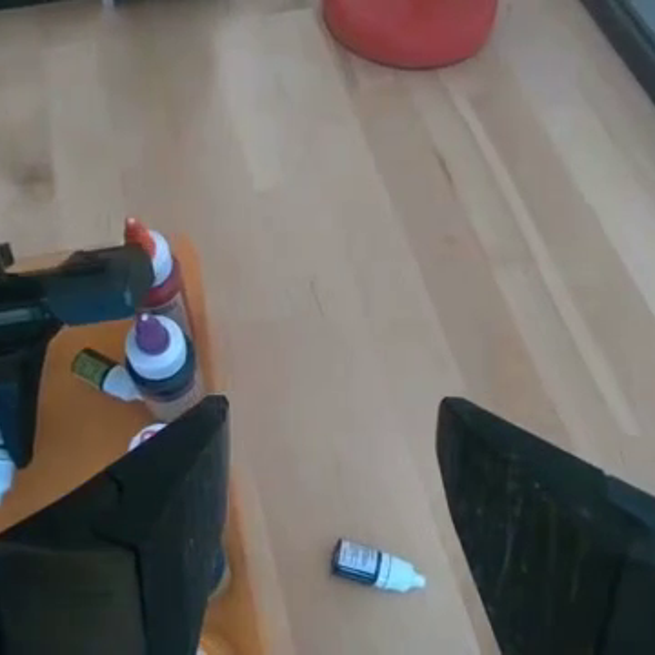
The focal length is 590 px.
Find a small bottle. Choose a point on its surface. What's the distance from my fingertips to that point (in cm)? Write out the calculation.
Where the fingertips would meet: at (330, 428), depth: about 10.9 cm
Small bottle: at (364, 564), depth: about 30.6 cm
Forward = object depth - fingertip depth = 30.6 - 10.9 = 19.7 cm
Right of the fingertips: about 3.7 cm
Down from the fingertips: about 10.5 cm
Straight-line distance = sqrt(forward^2 + right^2 + down^2) = sqrt(19.7^2 + 3.7^2 + 10.5^2) = 22.6 cm
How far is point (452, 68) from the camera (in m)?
0.49
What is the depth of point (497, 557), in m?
0.08
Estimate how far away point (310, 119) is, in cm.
45.8
